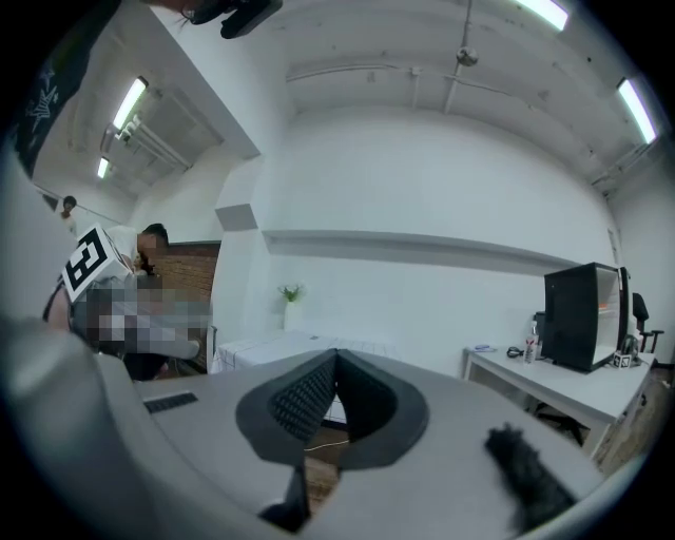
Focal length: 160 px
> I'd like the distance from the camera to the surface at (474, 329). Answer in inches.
about 35.6 inches
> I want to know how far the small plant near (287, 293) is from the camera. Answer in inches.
about 42.9 inches
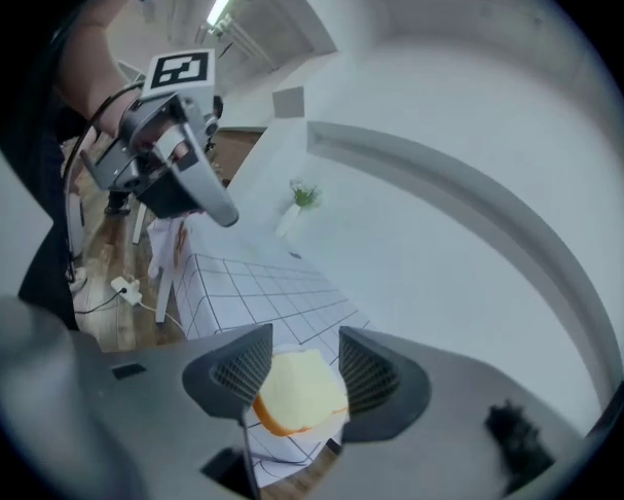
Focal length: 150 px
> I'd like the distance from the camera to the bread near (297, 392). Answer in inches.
about 6.9 inches
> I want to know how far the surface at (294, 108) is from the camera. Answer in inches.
about 33.7 inches
